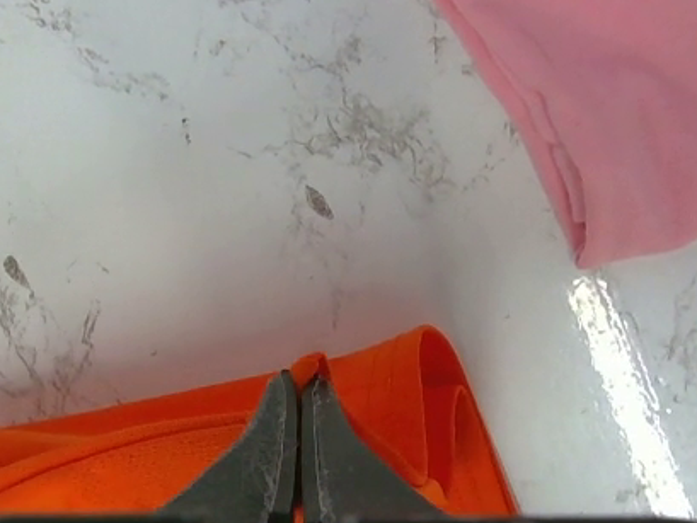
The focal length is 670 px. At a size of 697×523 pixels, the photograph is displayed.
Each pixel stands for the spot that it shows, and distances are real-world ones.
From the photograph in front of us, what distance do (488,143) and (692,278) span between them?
0.073 m

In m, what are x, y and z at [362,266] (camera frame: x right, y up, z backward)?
(0.004, -0.002, -0.226)

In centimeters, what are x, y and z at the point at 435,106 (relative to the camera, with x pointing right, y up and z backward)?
(2.7, 4.9, -21.7)

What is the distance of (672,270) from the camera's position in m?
0.204

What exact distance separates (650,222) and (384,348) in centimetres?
8.2

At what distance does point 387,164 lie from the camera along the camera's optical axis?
221 millimetres

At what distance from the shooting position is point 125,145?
0.796 feet

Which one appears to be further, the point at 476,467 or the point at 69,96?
the point at 69,96

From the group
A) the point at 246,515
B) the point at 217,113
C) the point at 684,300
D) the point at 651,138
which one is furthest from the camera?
the point at 217,113

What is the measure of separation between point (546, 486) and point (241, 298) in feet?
0.397

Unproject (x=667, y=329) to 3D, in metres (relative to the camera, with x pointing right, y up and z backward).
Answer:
(0.096, -0.021, -0.205)

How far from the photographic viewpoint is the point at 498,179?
0.214 meters

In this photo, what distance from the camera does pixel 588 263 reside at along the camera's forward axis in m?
0.198

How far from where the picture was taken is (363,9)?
220 mm

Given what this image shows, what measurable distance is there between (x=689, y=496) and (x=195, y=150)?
19.8 cm

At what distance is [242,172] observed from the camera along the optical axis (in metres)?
0.233

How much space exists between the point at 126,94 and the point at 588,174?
0.161 m

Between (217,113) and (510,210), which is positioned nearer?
(510,210)

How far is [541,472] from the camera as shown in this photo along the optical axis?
217 mm

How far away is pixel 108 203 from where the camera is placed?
0.807ft

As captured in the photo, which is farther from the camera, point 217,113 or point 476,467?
point 217,113

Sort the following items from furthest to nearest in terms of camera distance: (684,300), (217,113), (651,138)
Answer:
(217,113)
(684,300)
(651,138)

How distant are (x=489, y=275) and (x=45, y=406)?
0.182 m
